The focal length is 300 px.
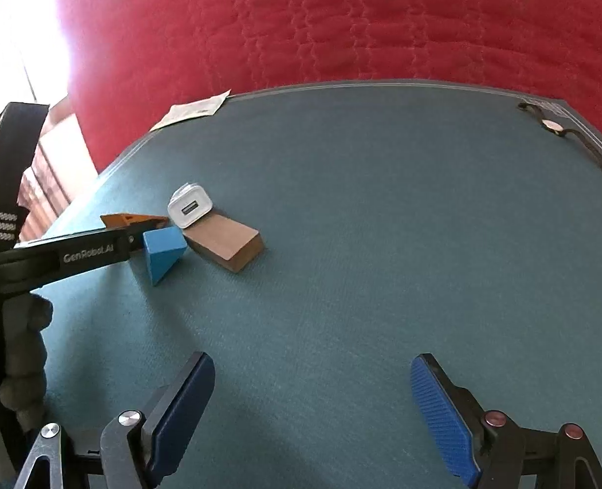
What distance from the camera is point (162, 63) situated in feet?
1.757

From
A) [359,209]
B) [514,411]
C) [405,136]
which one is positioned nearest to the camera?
[514,411]

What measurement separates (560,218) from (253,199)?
0.241m

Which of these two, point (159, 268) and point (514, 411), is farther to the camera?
point (159, 268)

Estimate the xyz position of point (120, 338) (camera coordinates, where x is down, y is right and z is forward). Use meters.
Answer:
(0.056, -0.114, 0.160)

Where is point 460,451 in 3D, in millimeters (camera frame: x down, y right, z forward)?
(54, 42, 58)

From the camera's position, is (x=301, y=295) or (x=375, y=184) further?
(x=375, y=184)

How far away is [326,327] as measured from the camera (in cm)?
14.2

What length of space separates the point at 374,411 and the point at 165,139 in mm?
469

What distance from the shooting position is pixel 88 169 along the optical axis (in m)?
1.383

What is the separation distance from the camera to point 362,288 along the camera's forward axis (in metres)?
0.156

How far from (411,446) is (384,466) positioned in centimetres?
1.3

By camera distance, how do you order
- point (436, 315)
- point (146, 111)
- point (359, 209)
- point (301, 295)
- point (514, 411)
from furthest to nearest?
point (146, 111)
point (359, 209)
point (301, 295)
point (436, 315)
point (514, 411)

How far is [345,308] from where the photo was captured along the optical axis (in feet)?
0.488

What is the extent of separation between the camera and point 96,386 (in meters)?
0.136

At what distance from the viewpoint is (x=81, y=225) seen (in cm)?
29.2

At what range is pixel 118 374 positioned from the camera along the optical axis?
0.462ft

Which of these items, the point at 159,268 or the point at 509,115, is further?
the point at 509,115

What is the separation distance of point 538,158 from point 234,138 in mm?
340

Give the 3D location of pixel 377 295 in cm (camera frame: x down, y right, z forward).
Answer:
(2.6, 3.9, 15.0)

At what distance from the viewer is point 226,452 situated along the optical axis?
0.341 ft

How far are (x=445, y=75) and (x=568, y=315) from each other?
0.468 meters

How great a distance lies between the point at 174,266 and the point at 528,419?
0.225m
